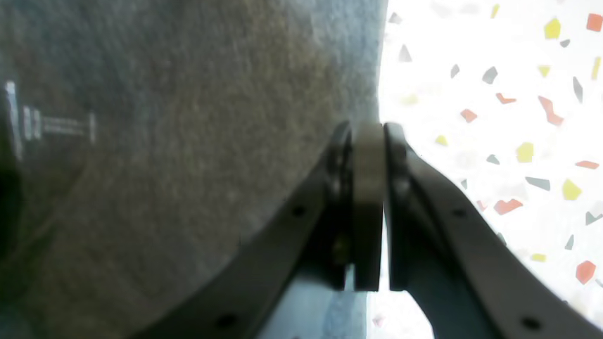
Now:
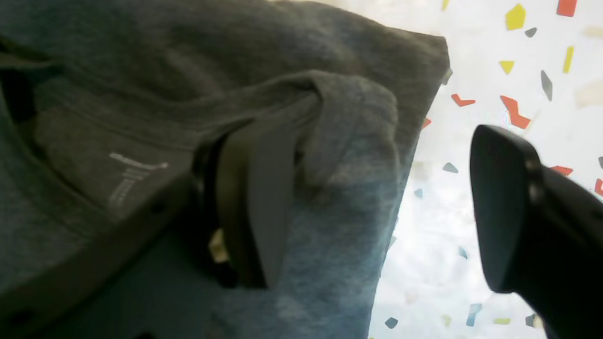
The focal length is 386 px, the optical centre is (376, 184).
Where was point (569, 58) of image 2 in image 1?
[597, 67]
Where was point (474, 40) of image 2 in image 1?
[517, 46]
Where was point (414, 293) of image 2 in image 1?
hidden
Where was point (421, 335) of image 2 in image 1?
hidden
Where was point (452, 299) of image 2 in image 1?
hidden
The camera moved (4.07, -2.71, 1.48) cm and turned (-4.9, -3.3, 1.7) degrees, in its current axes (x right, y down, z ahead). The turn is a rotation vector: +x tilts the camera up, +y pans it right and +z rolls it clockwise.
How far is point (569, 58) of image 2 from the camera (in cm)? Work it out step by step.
In image 1: (597, 67)
Lens distortion: small
Corrected for the turn = (597, 67) rotated by (4.9, 3.3, -1.7) degrees = (631, 17)
Disparity in x = 631 - 569 = 62 px
Pixels from centre = 631 - 376 = 255 px
Depth = (focal length * move right - pixels from centre * move ahead) / disparity = (386 * 4.07 - 255 * 1.48) / 62 = (1571.02 - 377.4) / 62 = 1193.62 / 62 = 19.3 cm
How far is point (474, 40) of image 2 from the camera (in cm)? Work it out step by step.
In image 1: (517, 46)
Lens distortion: small
Corrected for the turn = (517, 46) rotated by (4.9, 3.3, -1.7) degrees = (544, -1)
Disparity in x = 544 - 474 = 70 px
Pixels from centre = 544 - 376 = 168 px
Depth = (focal length * move right - pixels from centre * move ahead) / disparity = (386 * 4.07 - 168 * 1.48) / 70 = (1571.02 - 248.64) / 70 = 1322.38 / 70 = 18.9 cm
